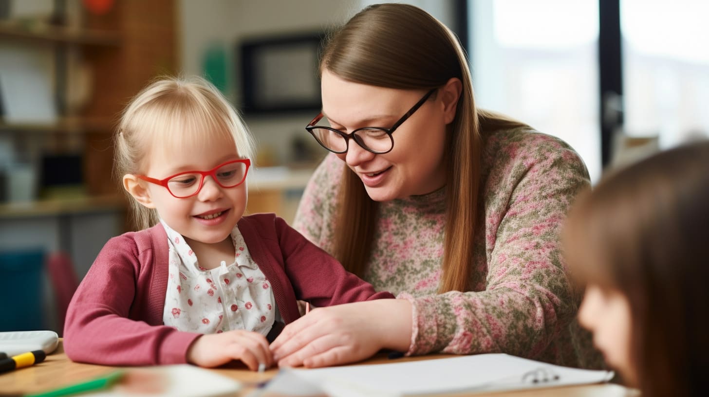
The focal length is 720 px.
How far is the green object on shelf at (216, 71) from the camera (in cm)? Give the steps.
Edge pixels: (220, 44), (222, 92)
Actual span ≈ 36.2 cm
Span in the image = √((222 − 220)² + (92 − 44)²) = 48 px
Depth = focal length × actual span ÷ span in the image = 720 × 36.2 ÷ 48 = 543.0 cm
